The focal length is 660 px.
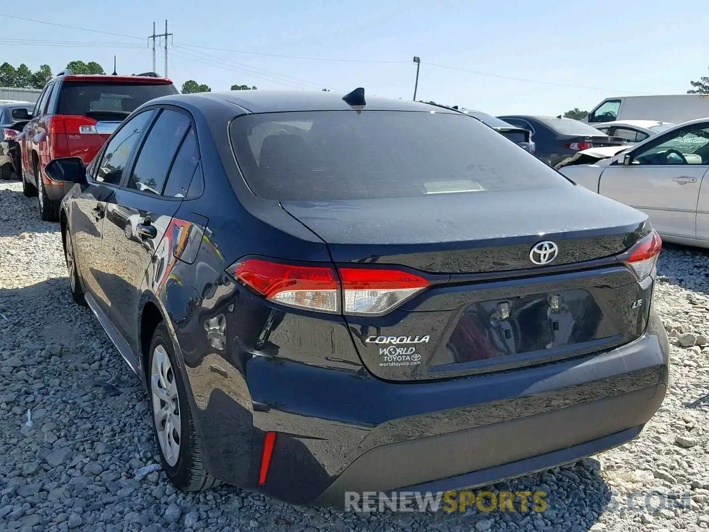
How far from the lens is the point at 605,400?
2270 millimetres

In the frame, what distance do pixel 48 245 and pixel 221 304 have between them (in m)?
5.89

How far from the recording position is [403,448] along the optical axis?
78.9 inches

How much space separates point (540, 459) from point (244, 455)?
0.99 meters

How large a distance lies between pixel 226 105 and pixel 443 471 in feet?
5.91

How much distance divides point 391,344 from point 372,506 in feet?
2.73

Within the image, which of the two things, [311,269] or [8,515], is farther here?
[8,515]

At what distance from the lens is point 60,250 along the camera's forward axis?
7.02 metres

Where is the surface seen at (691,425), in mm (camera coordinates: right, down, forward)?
(1698, 802, 3318)

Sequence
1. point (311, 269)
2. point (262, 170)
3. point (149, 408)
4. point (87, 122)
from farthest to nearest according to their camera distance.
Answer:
1. point (87, 122)
2. point (149, 408)
3. point (262, 170)
4. point (311, 269)

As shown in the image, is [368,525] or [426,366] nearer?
[426,366]

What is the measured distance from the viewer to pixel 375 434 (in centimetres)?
197

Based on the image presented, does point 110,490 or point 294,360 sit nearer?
point 294,360

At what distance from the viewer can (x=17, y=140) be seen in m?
11.4

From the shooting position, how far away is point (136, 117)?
12.4 feet

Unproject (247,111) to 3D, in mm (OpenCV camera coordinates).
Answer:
(-463, -666, 2842)

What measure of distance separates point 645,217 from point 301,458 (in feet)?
5.14

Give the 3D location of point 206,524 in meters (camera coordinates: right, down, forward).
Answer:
(-0.57, 0.99, 2.52)

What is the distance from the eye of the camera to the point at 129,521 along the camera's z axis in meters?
2.54

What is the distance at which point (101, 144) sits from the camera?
7.66 metres

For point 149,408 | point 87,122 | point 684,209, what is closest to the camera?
point 149,408

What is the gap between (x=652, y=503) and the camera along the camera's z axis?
8.82 feet

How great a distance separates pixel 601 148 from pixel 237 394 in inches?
326
